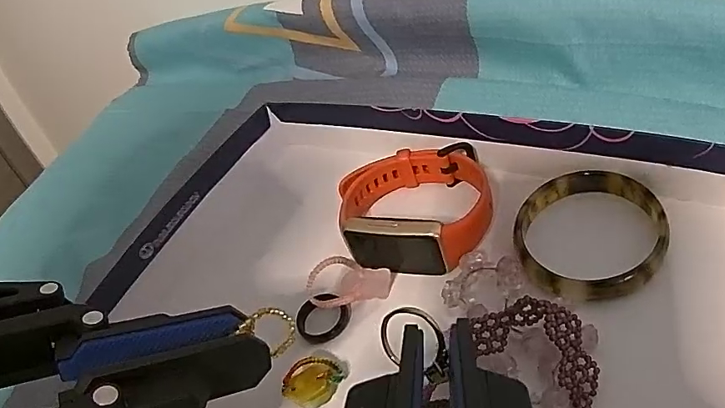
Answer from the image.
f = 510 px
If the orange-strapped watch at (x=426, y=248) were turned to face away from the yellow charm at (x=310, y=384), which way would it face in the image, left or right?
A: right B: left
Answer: A
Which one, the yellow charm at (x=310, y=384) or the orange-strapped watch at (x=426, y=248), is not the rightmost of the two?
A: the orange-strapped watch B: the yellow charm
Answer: B
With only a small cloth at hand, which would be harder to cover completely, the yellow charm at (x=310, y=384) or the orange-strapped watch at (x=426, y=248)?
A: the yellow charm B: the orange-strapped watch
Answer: B
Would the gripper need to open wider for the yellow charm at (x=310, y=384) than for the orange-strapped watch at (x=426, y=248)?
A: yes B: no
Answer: B
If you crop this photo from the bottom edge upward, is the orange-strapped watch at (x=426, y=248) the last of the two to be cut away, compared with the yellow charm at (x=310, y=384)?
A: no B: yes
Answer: B
